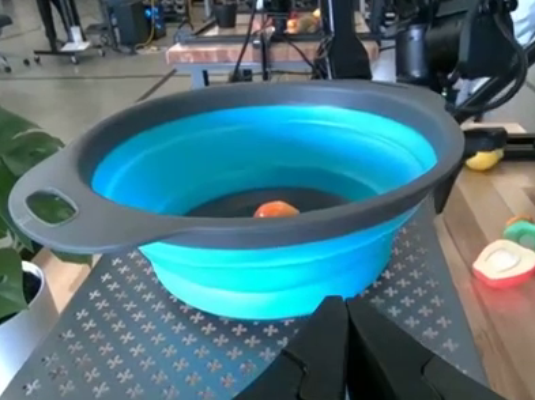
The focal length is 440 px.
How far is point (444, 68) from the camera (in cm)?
44.9
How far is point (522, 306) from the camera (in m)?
0.455
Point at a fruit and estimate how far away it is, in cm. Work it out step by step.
Location: (504, 267)
Edges: (481, 253), (528, 277)
Apparent size = √((528 - 481)² + (277 - 253)²) = 53 px
Physical size ≈ 5.3 cm
Distance = focal length · physical size / apparent size = 440 · 5.3 / 53 = 44.0 cm
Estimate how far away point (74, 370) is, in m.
0.220
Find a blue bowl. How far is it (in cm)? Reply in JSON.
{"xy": [249, 267], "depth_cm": 18.4}
